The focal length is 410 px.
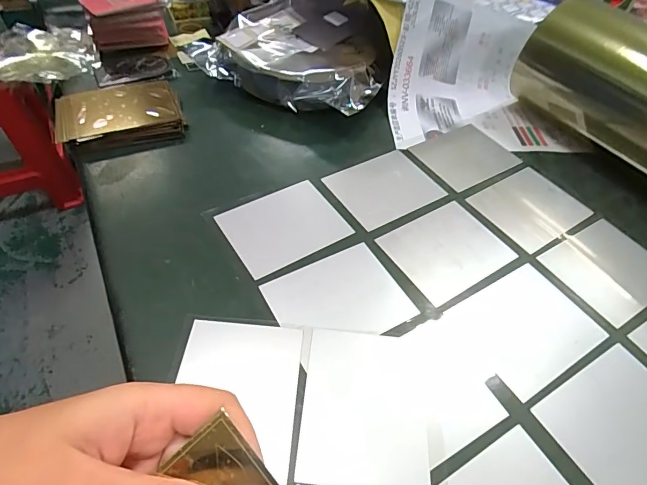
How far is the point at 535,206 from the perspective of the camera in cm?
40.0

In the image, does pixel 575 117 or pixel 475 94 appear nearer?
pixel 575 117

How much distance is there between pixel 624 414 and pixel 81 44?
71.0 centimetres

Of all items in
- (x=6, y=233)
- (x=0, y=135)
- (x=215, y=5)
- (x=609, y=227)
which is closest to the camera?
(x=609, y=227)

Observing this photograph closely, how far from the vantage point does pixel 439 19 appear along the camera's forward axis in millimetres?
483

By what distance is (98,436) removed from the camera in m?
0.17

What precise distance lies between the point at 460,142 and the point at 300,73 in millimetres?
193

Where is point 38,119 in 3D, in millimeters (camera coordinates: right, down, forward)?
(-782, -336, 1126)

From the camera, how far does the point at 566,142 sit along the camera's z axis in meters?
0.47

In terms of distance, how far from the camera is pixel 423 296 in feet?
1.07

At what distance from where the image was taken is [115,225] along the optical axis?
0.35m

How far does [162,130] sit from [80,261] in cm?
98.1

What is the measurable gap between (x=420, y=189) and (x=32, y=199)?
1.44 metres

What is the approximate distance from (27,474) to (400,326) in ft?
0.75

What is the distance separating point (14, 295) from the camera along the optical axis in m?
1.14

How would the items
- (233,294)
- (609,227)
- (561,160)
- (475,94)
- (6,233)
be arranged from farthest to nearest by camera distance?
(6,233) > (475,94) > (561,160) > (609,227) > (233,294)

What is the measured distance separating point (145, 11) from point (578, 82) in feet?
1.73

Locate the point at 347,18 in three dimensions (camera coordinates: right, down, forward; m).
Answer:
(0.032, -0.289, 0.530)

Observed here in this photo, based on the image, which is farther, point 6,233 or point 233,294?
point 6,233

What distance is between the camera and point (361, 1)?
52.3cm

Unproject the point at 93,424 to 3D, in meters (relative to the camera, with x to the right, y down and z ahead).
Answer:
(-0.094, 0.074, 0.168)

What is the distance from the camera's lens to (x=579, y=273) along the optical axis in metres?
0.35

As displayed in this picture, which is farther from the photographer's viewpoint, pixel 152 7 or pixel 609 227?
pixel 152 7
